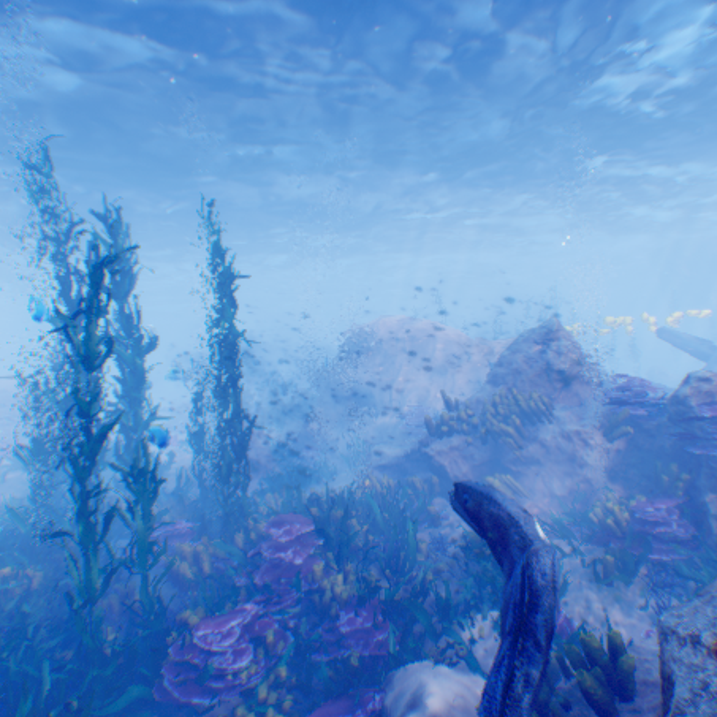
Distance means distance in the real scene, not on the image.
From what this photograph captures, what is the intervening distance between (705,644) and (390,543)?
6.03m

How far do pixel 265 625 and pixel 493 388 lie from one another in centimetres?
762

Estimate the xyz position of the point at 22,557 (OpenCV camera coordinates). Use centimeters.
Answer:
(-608, 361, 992)

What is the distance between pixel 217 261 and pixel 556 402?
8.43m

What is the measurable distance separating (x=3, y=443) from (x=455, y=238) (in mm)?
31791

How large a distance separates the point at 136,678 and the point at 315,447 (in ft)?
47.9

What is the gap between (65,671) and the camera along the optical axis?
717cm

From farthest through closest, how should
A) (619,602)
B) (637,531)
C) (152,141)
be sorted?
(152,141)
(637,531)
(619,602)

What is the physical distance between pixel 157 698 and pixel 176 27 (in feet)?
46.8

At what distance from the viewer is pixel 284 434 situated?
27308 millimetres

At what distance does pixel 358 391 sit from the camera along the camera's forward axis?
2175 cm

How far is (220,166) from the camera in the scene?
22.6 m

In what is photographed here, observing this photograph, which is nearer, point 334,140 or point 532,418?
point 532,418

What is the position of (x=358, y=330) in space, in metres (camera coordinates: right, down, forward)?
(0.09, -1.29, 22.22)

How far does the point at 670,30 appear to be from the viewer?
1329 cm

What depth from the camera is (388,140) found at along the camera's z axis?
2023 centimetres

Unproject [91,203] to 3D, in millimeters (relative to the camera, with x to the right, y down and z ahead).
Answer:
(-13792, -8143, 27101)

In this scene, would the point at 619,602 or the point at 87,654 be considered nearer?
the point at 87,654

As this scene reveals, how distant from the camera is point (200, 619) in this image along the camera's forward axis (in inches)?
291

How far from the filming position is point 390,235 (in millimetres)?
37889

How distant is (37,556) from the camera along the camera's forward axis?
9.83 metres

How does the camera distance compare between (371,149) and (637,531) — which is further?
(371,149)

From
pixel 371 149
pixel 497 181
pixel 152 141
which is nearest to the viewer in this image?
pixel 152 141
